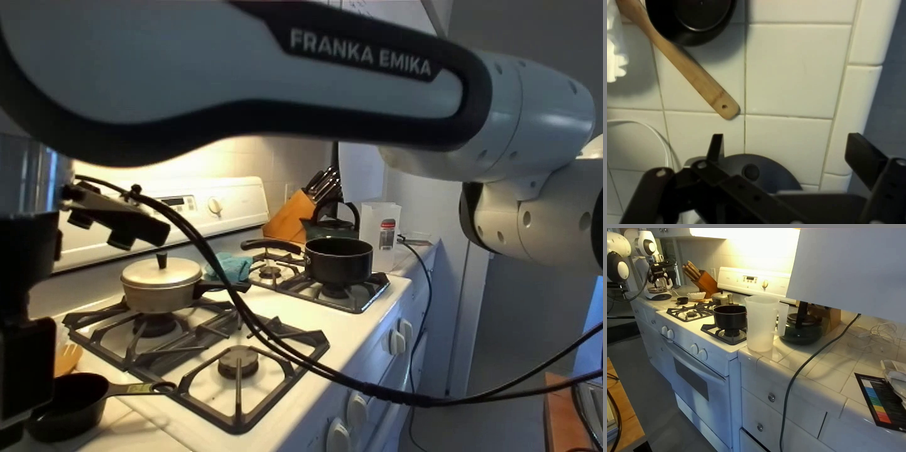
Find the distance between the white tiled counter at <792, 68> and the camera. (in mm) 269 mm
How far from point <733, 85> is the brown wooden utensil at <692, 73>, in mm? 52 mm
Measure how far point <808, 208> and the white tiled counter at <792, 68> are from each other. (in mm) 201 mm
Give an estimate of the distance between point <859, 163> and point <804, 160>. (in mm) 182 mm
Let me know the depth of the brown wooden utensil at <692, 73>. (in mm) 271 mm
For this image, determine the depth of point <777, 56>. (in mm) 264 mm
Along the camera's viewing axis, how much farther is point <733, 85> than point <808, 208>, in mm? 195 mm
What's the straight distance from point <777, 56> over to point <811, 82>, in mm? 51 mm
